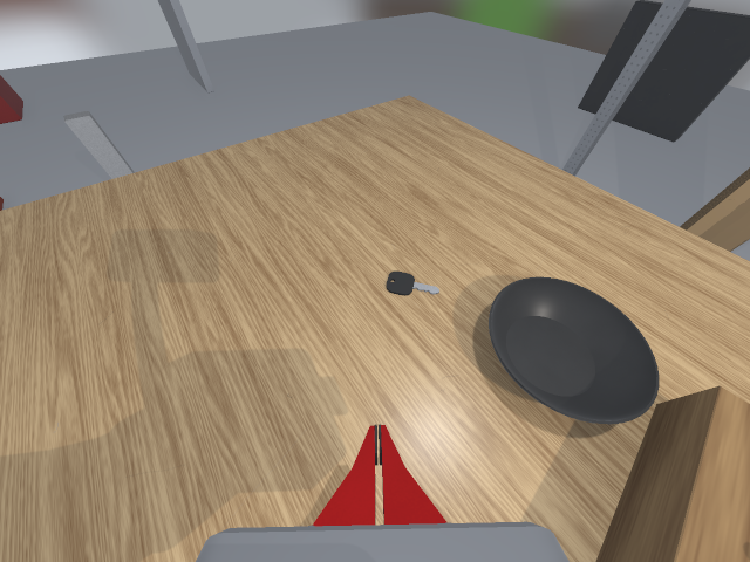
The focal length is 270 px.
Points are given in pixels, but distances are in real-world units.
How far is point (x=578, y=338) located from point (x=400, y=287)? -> 15.6cm.
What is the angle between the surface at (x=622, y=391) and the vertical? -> 42°.
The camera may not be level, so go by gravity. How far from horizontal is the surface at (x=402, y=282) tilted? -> 0°.
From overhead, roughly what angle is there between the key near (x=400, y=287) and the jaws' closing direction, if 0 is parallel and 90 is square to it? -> 16°.
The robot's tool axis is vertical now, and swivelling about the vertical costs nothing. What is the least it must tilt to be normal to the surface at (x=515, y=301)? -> 48°.
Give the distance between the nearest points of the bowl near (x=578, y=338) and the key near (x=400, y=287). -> 5.0cm.
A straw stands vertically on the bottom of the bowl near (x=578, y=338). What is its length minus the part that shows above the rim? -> 2.7cm.
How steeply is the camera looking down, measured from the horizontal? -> 53°.
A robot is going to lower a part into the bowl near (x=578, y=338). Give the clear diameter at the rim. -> 11.1cm.
